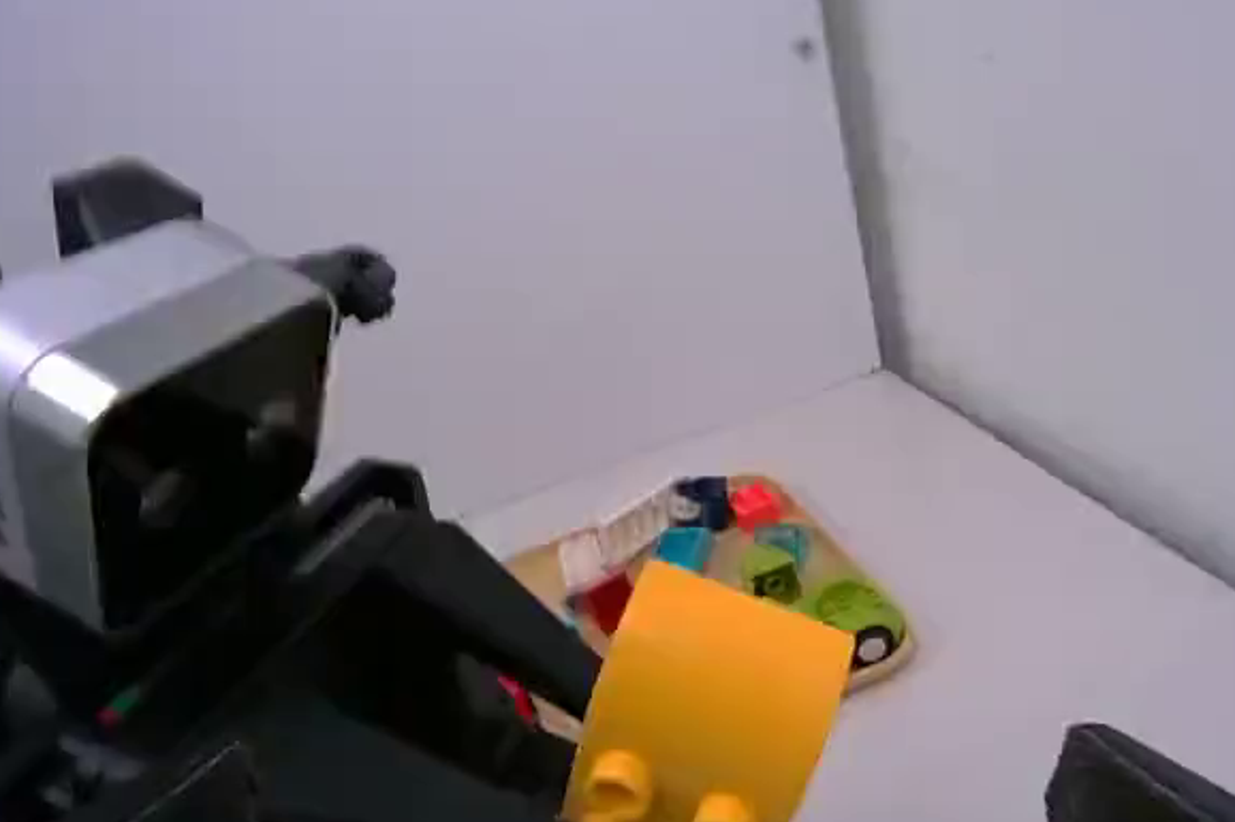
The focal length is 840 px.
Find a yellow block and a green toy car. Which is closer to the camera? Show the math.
Yellow block: at (721, 684), depth ≈ 10.7 cm
Green toy car: at (853, 607), depth ≈ 49.2 cm
Depths: 10.7 < 49.2
Answer: yellow block
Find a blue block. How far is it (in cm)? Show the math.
Pixel: (686, 545)
Edge pixels: (660, 537), (709, 553)
Size in the image = √((709 - 660)² + (553 - 537)²) = 52 px
Actual size ≈ 4.0 cm
Depth = focal length · actual size / size in the image = 840 · 4.0 / 52 = 64.6 cm
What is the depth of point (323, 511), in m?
0.167
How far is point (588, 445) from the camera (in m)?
0.810
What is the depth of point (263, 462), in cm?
12.4
